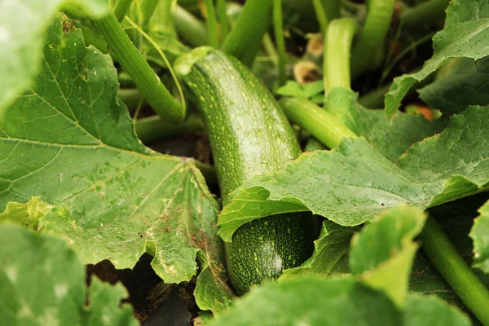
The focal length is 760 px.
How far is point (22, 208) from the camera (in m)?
0.548
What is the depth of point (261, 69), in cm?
84.8
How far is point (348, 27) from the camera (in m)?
0.749
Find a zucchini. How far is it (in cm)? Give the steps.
Position in the image: (248, 156)
Edge pixels: (213, 49), (277, 276)
Apparent span = √((277 − 213)² + (276 − 49)²) = 236 px
Real span ≈ 20.0 cm
Depth = focal length × real span ÷ apparent span = 760 × 20.0 ÷ 236 = 64.4 cm
